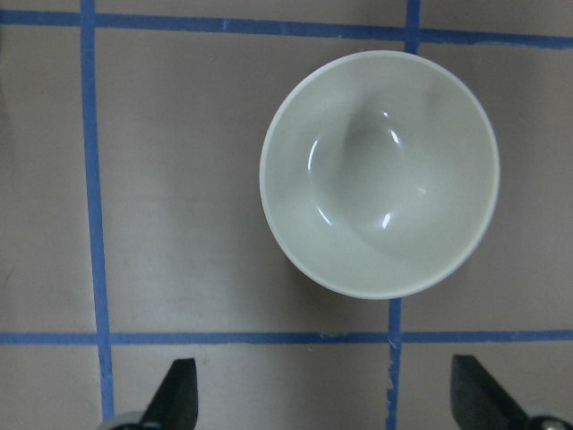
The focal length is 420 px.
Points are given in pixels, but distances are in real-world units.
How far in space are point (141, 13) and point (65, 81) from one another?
74 mm

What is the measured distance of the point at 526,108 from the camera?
1.074 feet

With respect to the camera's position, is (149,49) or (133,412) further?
(133,412)

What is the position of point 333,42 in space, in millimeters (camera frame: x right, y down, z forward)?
(33, -130, 310)

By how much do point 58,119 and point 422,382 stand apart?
0.36 m

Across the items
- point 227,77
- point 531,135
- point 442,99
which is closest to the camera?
point 442,99

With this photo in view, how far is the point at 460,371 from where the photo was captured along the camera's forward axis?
0.447 ft

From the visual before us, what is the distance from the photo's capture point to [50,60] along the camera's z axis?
0.30 meters

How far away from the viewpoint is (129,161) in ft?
1.03

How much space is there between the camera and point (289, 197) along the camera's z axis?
323 millimetres

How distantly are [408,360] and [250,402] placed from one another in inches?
5.52

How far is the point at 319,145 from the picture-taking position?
322 mm

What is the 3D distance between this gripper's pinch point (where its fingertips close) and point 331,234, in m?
0.18

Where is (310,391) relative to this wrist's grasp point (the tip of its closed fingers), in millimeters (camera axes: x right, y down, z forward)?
(6, 92, 195)

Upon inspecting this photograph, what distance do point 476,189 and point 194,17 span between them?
0.24 m

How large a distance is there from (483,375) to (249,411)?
10.74 inches

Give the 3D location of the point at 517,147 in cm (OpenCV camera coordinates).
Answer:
(18.3, -5.6, 33.2)

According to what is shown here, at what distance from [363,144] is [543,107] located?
0.480 feet

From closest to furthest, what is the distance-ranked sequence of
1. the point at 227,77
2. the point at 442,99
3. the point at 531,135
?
the point at 442,99 → the point at 227,77 → the point at 531,135

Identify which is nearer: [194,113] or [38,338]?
[194,113]

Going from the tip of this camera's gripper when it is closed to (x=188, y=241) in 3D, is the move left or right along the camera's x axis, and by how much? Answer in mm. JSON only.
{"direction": "left", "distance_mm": 92}

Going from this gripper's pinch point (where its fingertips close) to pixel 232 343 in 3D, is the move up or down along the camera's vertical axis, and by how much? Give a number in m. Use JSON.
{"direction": "down", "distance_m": 0.048}

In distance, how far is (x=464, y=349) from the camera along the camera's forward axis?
35.8 cm

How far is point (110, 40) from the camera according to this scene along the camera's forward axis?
301mm

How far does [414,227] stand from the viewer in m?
0.32

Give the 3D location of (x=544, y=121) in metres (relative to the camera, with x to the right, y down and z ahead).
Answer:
(0.204, -0.076, 0.330)

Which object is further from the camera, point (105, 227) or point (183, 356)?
point (183, 356)
